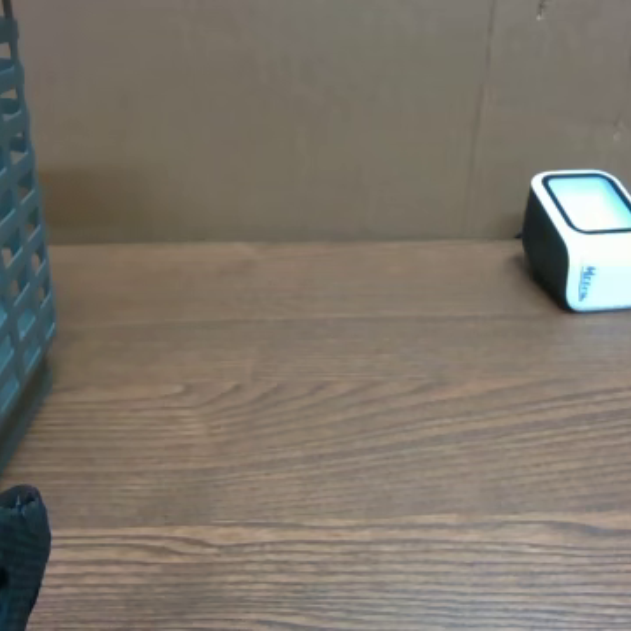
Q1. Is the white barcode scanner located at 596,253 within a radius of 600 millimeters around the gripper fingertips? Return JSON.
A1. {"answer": true}

